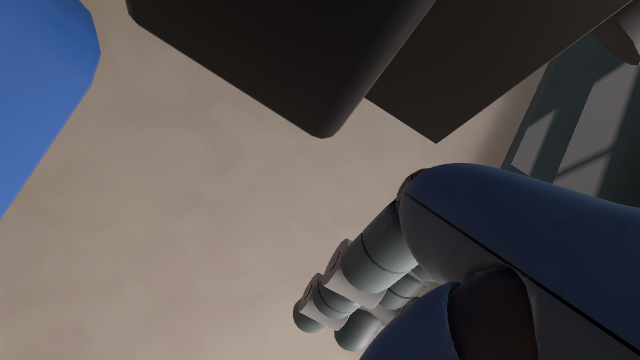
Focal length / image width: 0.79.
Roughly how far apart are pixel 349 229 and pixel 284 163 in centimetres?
35.3

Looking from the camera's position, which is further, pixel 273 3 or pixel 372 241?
pixel 273 3

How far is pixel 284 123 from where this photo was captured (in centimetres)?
197.7

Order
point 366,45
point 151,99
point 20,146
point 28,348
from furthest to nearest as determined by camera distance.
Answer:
1. point 151,99
2. point 28,348
3. point 366,45
4. point 20,146

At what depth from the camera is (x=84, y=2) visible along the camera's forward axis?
191.9 centimetres

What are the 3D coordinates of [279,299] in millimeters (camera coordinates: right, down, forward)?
(-144, 425, 1799)

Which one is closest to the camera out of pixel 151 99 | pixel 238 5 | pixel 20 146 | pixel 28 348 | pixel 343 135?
pixel 20 146

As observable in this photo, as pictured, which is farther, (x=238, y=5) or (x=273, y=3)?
(x=238, y=5)

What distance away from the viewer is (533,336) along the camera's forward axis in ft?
0.334

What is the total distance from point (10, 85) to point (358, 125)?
1.908 metres

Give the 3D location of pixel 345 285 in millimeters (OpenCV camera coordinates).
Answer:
(13, 52, 249)

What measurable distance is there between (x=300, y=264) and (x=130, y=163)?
709 millimetres

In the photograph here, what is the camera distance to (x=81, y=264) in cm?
168.3

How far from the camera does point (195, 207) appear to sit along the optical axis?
1816mm

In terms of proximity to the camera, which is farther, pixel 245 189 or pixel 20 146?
pixel 245 189

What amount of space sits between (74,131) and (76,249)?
0.419m

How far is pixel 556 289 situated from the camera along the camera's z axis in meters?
0.098

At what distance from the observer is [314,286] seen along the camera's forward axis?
27.8cm

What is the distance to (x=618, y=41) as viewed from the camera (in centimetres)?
50.8

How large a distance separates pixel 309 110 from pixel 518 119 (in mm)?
1797

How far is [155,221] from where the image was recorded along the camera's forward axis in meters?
1.772

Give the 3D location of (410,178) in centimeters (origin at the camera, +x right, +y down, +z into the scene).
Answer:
(3.6, -0.1, 20.3)

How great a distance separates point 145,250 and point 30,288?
1.202 ft
